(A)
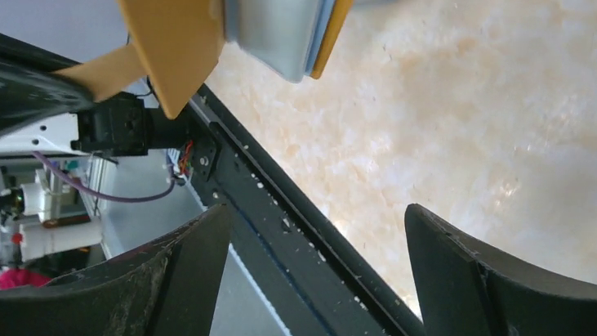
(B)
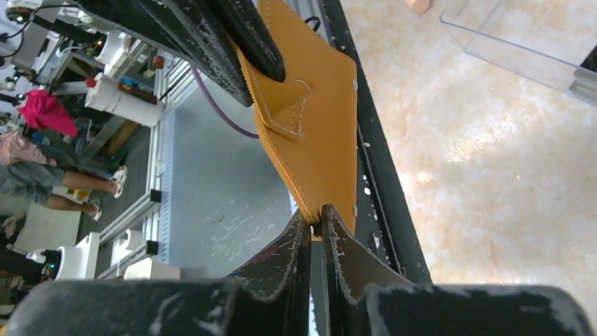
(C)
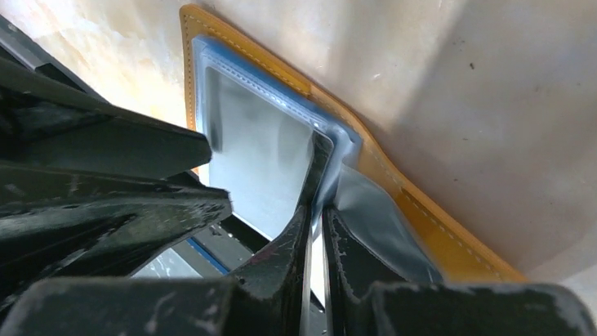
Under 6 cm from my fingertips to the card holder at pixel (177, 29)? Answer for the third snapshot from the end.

no

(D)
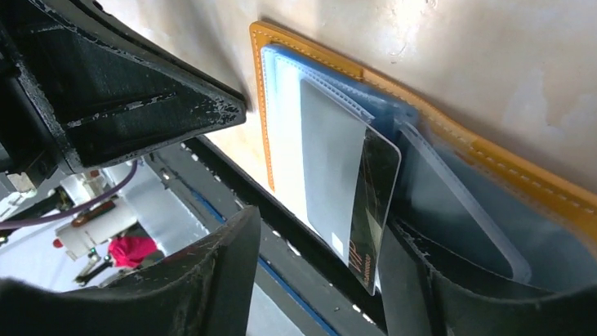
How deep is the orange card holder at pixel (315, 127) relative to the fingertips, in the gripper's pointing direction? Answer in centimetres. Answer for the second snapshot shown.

2.0

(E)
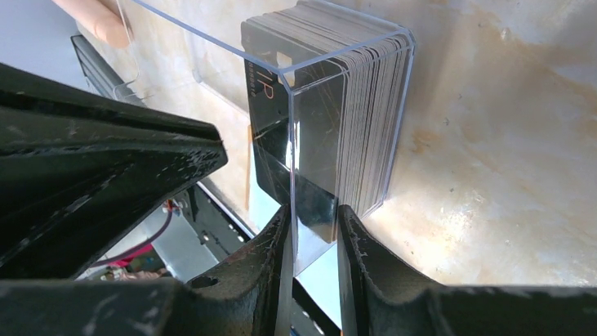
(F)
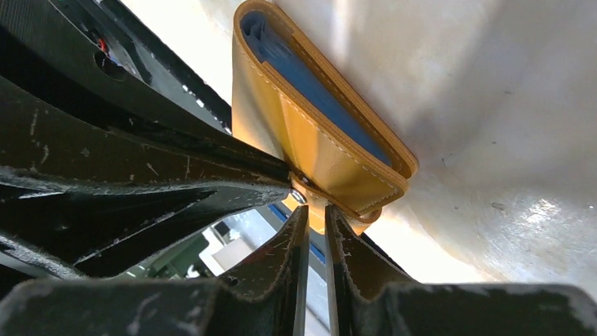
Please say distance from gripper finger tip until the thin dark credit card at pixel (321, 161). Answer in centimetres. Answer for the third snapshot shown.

3.3

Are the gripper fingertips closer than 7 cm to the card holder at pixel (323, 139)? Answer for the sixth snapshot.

yes

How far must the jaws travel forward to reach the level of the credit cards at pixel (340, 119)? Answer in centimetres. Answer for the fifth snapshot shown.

0.8

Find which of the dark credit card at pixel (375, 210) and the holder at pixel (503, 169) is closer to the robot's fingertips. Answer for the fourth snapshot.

dark credit card

